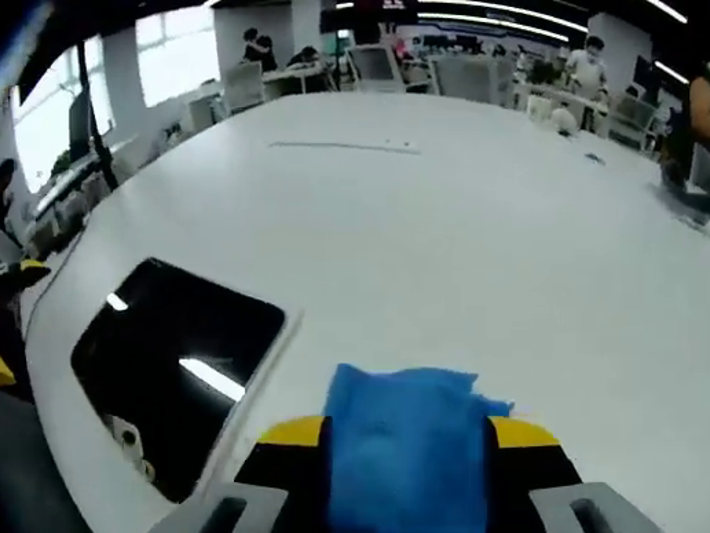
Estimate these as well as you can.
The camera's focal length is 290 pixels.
### I'm trying to figure out if the spot at pixel (271, 276) or the spot at pixel (431, 62) is closer to the camera. Which? Reply in plain English.
That would be the spot at pixel (271, 276).

### Range to the spot at pixel (498, 98)? Reply in plain English.
The depth is 127.5 centimeters.

### please estimate depth for the spot at pixel (600, 362)
Reply in plain English.
About 14.0 centimeters from the camera.

### Give an estimate of the distance between the spot at pixel (552, 303) and the spot at pixel (271, 276). Reply in plain English.
My estimate is 22.7 centimeters.

